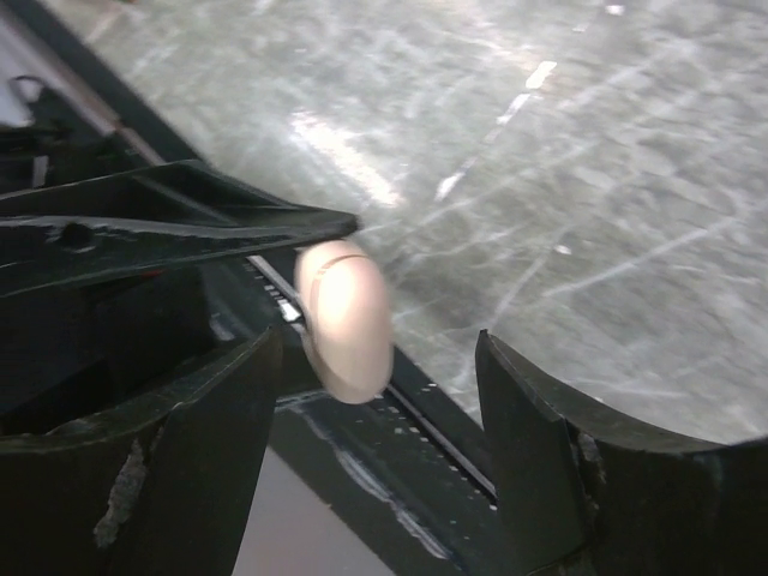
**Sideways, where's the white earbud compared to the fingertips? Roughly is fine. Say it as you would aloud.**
left by one centimetre

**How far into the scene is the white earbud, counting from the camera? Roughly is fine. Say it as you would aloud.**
fourteen centimetres

